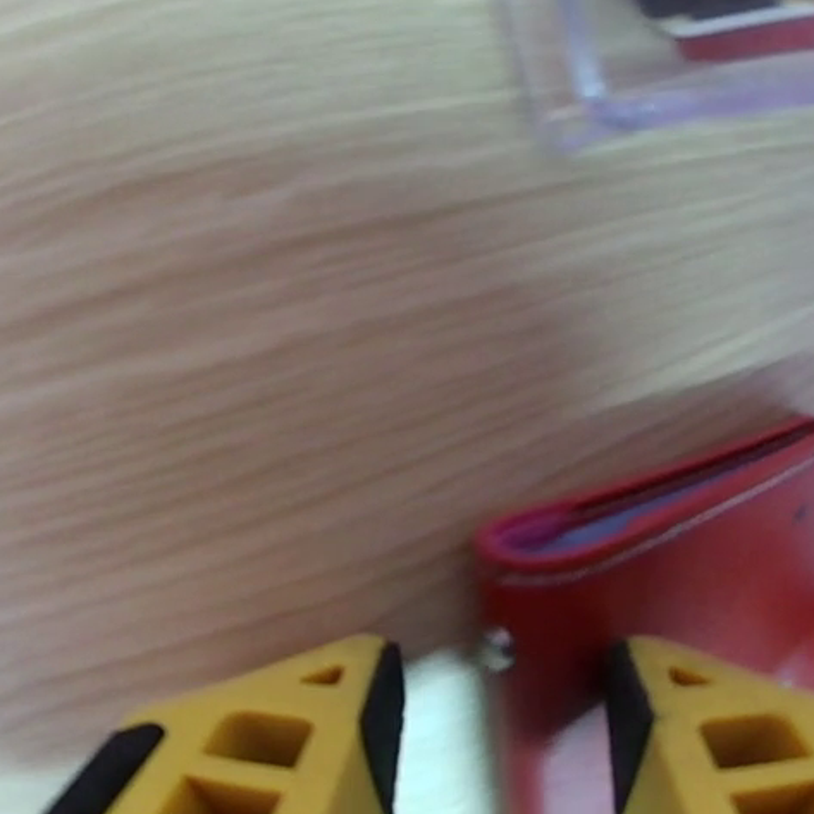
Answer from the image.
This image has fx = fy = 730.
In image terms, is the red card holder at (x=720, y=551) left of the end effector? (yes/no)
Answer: no
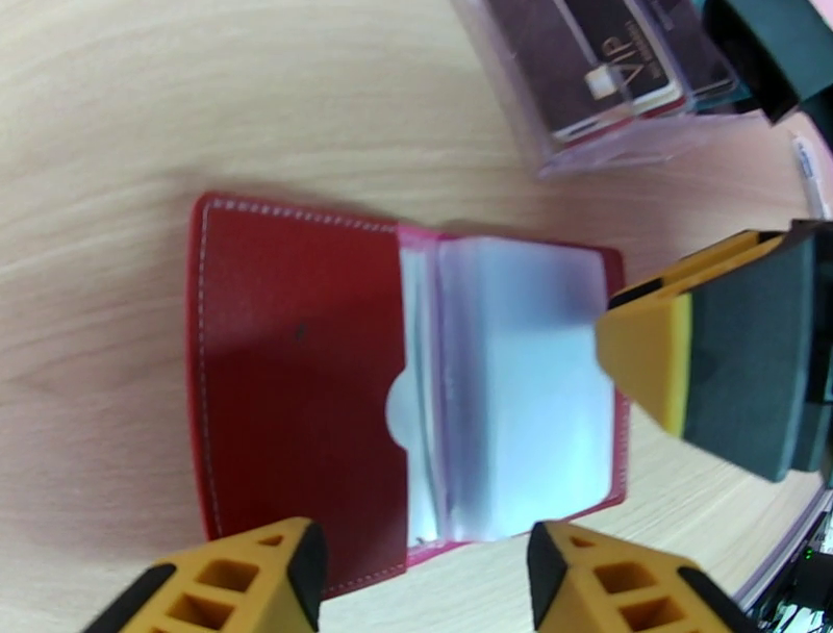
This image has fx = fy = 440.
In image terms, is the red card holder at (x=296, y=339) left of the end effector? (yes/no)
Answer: yes
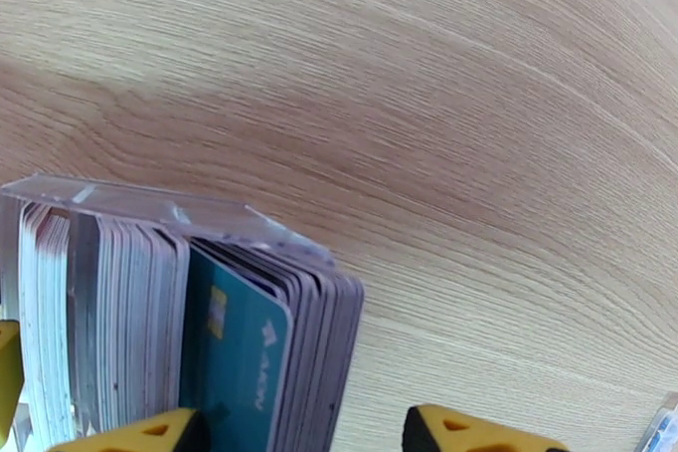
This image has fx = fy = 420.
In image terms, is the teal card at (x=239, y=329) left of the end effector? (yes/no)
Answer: yes
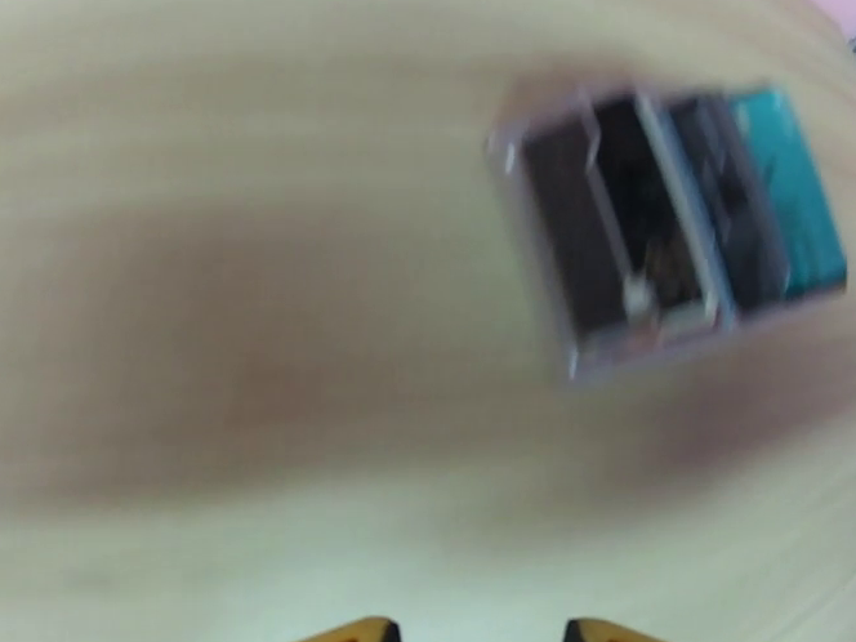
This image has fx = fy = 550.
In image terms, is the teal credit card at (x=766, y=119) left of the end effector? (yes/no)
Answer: no
